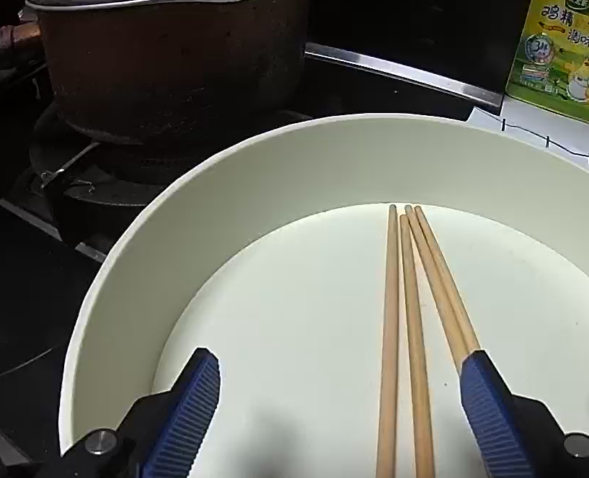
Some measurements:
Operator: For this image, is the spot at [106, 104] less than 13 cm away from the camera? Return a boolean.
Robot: False
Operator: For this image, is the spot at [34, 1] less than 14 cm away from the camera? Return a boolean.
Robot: False
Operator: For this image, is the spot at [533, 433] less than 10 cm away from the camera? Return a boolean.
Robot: True
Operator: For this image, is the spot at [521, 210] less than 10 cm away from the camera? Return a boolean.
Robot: False
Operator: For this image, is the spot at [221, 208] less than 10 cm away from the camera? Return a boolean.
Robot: False
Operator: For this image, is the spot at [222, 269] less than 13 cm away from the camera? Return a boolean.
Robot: False
